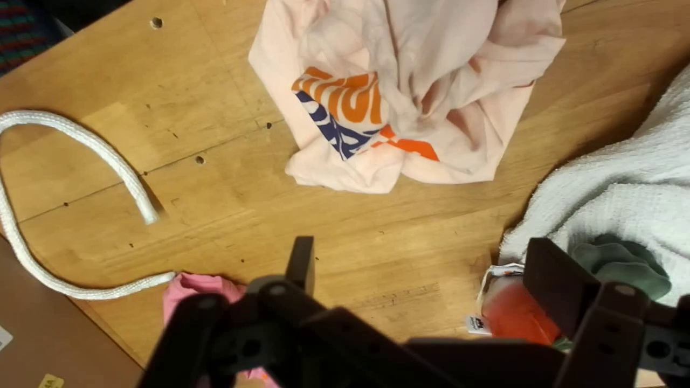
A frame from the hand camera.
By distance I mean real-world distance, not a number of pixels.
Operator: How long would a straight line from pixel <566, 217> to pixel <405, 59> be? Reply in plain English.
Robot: A straight line from pixel <566, 217> to pixel <405, 59> would be 24.3 cm long.
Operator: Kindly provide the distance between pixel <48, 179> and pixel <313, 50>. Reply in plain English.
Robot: The actual distance between pixel <48, 179> and pixel <313, 50> is close to 37.2 cm.
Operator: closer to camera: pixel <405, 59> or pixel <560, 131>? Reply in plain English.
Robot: For pixel <405, 59> versus pixel <560, 131>, closer to the camera is pixel <405, 59>.
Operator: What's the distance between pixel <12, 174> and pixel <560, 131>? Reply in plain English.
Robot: From pixel <12, 174> to pixel <560, 131> it is 58.7 cm.
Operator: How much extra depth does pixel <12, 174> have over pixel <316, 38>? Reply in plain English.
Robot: Depth-wise, pixel <12, 174> exceeds pixel <316, 38> by 18.1 cm.
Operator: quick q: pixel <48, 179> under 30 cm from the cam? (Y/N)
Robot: N
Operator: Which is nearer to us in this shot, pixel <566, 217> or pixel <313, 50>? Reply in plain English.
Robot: From the camera's viewpoint, the closer of pixel <566, 217> and pixel <313, 50> is pixel <313, 50>.
